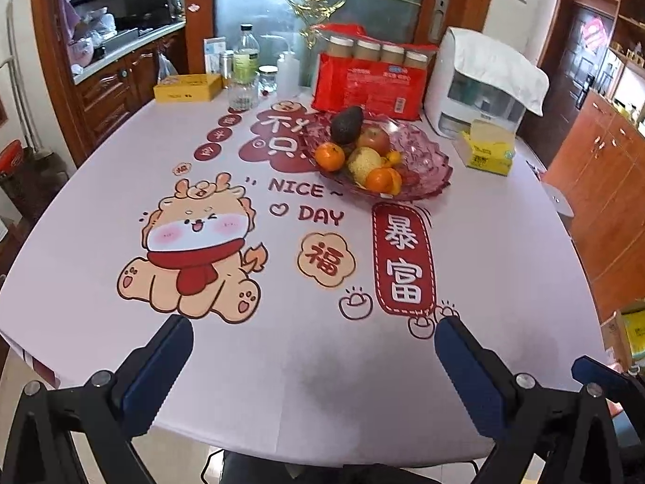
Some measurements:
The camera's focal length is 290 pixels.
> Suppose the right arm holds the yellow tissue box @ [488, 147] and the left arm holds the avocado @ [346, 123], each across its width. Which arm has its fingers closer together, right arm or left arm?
Left arm.
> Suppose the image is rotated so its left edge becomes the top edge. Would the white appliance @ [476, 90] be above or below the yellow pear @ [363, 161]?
Below.
